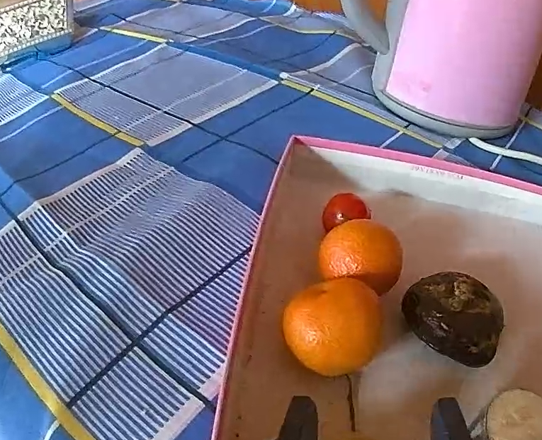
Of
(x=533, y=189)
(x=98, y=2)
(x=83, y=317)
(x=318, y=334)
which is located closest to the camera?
(x=318, y=334)

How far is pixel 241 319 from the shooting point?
0.165 metres

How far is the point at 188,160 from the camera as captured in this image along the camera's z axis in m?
0.303

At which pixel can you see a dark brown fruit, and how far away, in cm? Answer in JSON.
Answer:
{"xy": [453, 319], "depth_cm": 17.2}

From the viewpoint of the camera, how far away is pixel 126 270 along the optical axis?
0.709 feet

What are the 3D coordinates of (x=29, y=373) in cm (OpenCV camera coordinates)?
(-11.6, 6.3, 17.1)

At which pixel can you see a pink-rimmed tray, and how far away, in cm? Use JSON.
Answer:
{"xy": [540, 273], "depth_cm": 22.9}

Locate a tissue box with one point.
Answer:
(10, 27)

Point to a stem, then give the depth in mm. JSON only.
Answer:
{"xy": [352, 404], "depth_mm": 164}

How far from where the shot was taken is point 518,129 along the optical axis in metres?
0.381

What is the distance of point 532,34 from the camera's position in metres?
0.294

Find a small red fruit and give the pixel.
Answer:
(346, 211)

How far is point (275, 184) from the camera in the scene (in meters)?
0.230

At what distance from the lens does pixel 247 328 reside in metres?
0.175

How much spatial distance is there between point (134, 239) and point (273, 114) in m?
0.173

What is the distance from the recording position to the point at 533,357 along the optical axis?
182 mm

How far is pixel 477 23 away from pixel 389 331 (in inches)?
10.04

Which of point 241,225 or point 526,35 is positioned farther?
point 526,35

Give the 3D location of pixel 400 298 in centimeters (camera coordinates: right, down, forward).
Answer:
(6.5, 3.9, 20.9)

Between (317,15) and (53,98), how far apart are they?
1.253 feet

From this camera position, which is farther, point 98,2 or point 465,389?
point 98,2

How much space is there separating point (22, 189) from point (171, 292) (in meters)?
0.153
